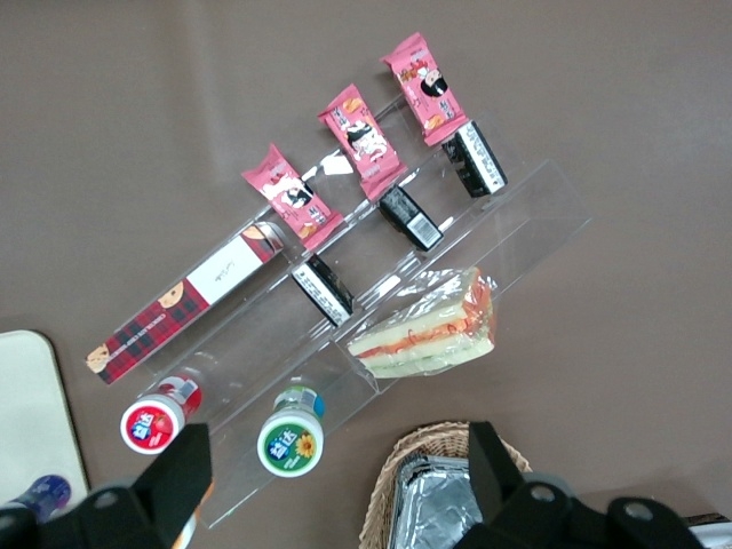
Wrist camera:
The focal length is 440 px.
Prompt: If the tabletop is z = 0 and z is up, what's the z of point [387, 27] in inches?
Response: Approx. 0.0 inches

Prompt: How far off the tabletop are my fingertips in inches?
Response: Approx. 17.4 inches

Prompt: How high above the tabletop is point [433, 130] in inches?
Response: Approx. 2.4 inches

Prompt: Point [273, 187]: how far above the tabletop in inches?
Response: Approx. 2.6 inches

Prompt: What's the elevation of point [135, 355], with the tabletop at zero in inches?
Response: Approx. 4.4 inches

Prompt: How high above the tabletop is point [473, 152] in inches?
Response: Approx. 5.7 inches

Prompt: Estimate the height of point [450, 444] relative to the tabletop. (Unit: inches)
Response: Approx. 1.8 inches

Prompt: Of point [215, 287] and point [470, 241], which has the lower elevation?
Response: Point [470, 241]

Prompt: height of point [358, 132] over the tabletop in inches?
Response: Approx. 2.7 inches

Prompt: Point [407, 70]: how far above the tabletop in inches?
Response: Approx. 2.7 inches

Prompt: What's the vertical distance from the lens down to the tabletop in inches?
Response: Approx. 23.3 inches

